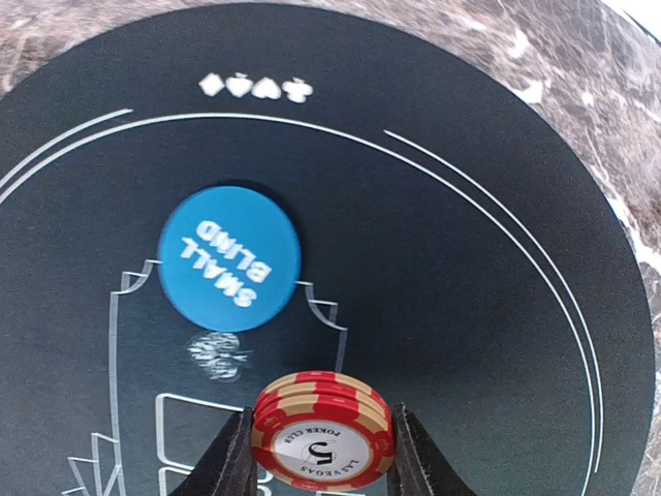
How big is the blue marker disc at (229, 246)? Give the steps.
Actual size ~ 5.0 cm
Edge pixels: (229, 186), (229, 332)
Size in the image = 332 - 186 = 146 px
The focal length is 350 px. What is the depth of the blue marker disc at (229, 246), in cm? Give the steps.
Depth = focal length * actual size / size in the image = 350 * 5.0 / 146 = 12.0 cm
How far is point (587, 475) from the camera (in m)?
0.124
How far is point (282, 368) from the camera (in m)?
0.120
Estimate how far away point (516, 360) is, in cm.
12.3
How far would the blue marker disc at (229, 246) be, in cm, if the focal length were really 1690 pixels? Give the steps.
Depth = focal length * actual size / size in the image = 1690 * 5.0 / 146 = 57.9 cm
